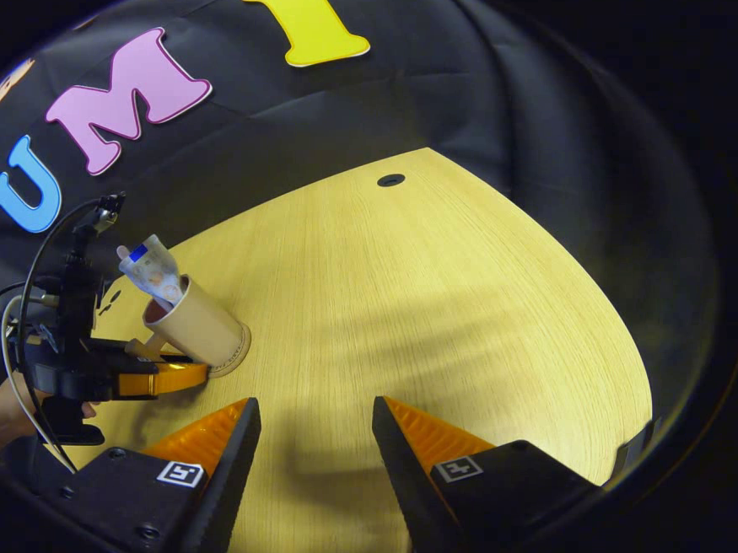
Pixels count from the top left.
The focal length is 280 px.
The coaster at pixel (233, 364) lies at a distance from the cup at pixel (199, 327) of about 7.0 cm.
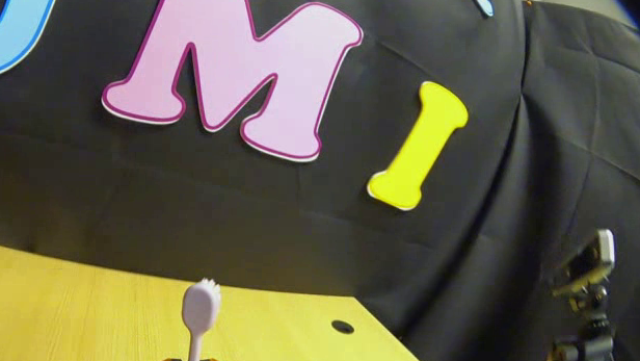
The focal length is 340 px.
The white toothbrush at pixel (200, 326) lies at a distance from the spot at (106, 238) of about 45.3 cm.
